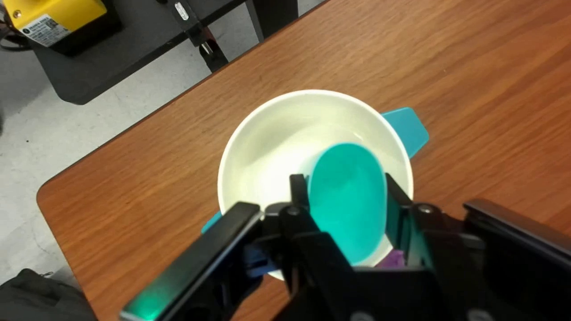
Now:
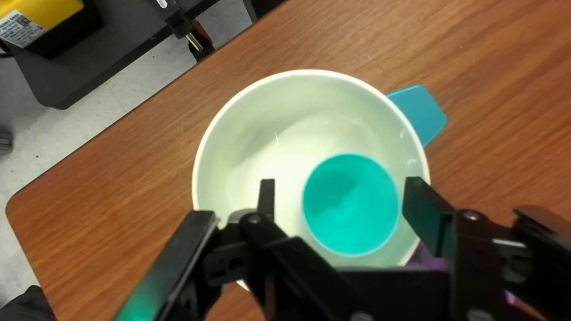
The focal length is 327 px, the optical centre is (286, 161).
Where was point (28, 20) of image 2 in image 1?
[56, 23]
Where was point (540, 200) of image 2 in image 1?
[502, 202]
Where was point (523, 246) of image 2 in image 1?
[477, 238]
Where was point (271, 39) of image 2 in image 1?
[282, 55]
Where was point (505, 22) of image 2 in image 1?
[481, 51]
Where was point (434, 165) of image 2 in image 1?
[417, 170]
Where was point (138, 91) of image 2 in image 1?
[131, 79]
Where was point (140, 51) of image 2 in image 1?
[157, 55]
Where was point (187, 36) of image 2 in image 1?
[202, 44]
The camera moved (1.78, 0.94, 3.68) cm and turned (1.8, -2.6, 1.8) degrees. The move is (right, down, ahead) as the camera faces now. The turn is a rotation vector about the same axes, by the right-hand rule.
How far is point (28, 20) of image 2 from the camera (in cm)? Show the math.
Match in image 1: (56, 23)
Lens distortion: small
With the camera's turn undone = (56, 23) rotated by (-1.8, 2.6, -1.8) degrees = (76, 46)
Shift in x = 76 - 28 = 48 px
Pixels from centre = 76 - 286 = -210 px
Depth = (focal length * move right - pixels from centre * move ahead) / shift = (327 * 1.78 - (-210) * 3.68) / 48 = (582.06 - (-772.8)) / 48 = 1354.86 / 48 = 28.2 cm
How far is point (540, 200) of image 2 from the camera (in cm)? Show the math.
Match in image 1: (502, 202)
Lens distortion: small
With the camera's turn undone = (502, 202) rotated by (-1.8, 2.6, -1.8) degrees = (526, 207)
Shift in x = 526 - 540 = -14 px
Pixels from centre = 526 - 286 = 240 px
Depth = (focal length * move right - pixels from centre * move ahead) / shift = (327 * 1.78 - 240 * 3.68) / (-14) = (582.06 - 883.2) / (-14) = -301.14 / (-14) = 21.5 cm
